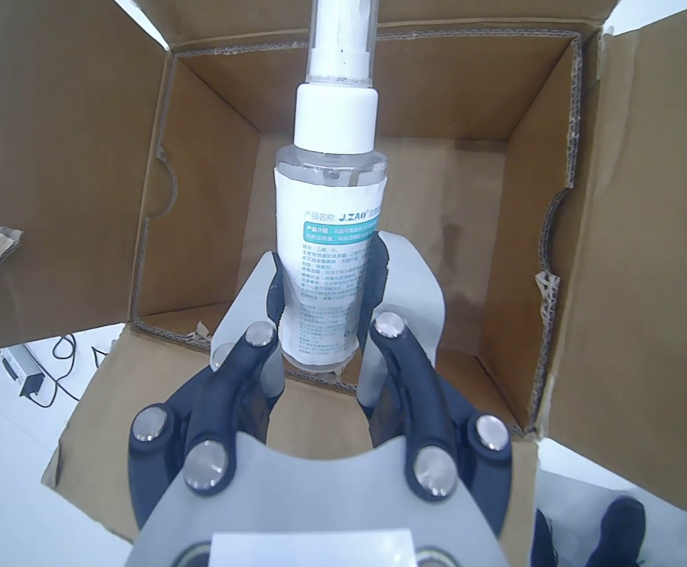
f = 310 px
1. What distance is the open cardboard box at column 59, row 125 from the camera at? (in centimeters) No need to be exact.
16
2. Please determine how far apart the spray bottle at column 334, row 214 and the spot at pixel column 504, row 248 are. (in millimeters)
228
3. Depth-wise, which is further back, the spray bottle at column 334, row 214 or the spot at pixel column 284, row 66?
spot at pixel column 284, row 66
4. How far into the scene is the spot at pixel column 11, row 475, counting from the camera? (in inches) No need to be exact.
55
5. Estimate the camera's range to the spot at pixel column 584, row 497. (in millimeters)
855
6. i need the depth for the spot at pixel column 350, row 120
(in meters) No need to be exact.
0.09
